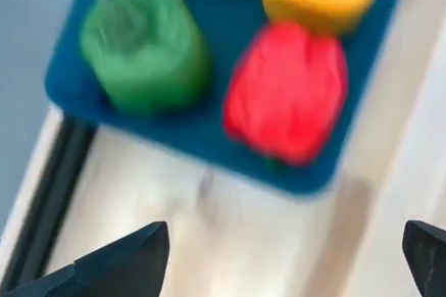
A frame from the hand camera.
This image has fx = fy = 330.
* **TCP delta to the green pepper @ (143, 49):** 7 cm left, then 6 cm up, then 10 cm forward
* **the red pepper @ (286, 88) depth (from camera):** 18 cm
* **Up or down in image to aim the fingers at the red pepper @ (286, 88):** up
